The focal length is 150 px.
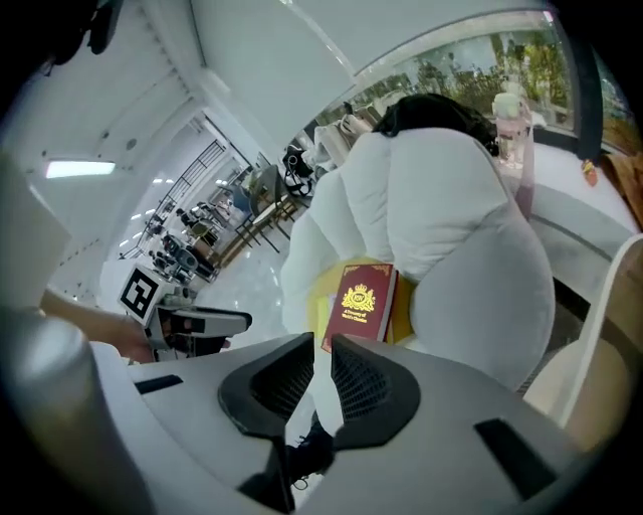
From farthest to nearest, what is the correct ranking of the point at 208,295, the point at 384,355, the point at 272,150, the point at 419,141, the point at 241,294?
the point at 208,295
the point at 272,150
the point at 241,294
the point at 419,141
the point at 384,355

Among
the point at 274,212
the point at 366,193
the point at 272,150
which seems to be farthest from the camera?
the point at 272,150

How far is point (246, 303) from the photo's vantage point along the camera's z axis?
1.375m

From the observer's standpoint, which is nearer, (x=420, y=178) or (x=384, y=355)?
(x=384, y=355)

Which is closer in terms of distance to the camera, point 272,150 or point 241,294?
point 241,294

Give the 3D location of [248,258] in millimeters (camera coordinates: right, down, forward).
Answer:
(-1031, -4, 2023)

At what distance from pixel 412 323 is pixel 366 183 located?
38.7cm

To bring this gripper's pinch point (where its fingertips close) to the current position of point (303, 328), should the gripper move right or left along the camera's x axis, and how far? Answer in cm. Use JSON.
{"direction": "left", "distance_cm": 6.3}

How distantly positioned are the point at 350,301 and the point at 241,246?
2611 millimetres

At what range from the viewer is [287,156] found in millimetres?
1258

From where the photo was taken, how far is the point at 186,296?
0.192 metres

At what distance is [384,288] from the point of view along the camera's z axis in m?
0.357

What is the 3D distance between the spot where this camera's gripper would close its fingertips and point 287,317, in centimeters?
61.5

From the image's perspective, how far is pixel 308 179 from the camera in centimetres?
134.7

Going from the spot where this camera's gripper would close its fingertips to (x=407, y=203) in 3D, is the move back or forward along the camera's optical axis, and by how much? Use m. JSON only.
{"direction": "forward", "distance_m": 0.164}

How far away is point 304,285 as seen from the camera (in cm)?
67.2

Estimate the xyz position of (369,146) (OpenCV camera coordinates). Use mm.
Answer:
(122, -288, 329)

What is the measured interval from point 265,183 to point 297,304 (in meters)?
1.160

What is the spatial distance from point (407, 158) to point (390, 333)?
1.347ft

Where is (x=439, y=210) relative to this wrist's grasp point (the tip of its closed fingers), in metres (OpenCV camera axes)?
(0.201, -0.131, 0.100)

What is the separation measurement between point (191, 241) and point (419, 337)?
3363 mm

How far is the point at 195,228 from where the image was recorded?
267.4cm

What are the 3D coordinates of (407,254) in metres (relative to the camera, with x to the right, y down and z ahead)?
(0.205, -0.008, 0.333)

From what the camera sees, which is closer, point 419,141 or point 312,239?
point 419,141

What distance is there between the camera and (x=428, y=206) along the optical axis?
0.225m

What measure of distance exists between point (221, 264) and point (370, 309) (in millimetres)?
3043

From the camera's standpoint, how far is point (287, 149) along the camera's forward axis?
1.663 meters
